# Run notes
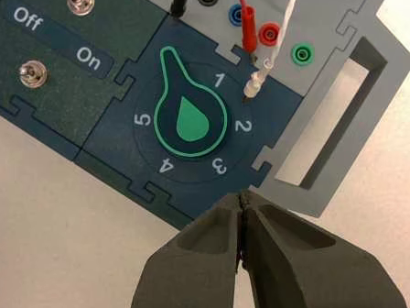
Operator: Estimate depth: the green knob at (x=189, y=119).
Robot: 21.7cm
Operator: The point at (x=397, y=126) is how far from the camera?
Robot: 31.5cm
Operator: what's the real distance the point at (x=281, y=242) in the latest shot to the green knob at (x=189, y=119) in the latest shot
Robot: 13.4cm
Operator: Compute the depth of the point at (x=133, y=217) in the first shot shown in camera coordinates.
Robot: 32.7cm
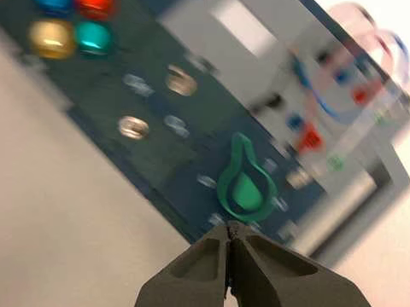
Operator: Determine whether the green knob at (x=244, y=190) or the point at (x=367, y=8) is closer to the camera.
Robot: the green knob at (x=244, y=190)
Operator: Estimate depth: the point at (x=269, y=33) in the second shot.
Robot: 30.8cm
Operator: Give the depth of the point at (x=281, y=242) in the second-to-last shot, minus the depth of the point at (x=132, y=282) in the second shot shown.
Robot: -27.3cm
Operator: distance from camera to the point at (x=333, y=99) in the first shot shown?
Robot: 27.4cm
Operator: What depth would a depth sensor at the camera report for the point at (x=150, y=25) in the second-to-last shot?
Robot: 23.8cm
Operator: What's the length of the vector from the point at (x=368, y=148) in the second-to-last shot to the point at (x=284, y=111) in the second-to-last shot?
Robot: 12.2cm
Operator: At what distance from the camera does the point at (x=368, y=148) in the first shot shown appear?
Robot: 31.7cm
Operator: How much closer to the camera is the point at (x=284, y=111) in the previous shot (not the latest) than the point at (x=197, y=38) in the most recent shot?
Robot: 7.1cm
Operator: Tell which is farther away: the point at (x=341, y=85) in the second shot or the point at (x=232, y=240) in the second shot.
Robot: the point at (x=341, y=85) in the second shot
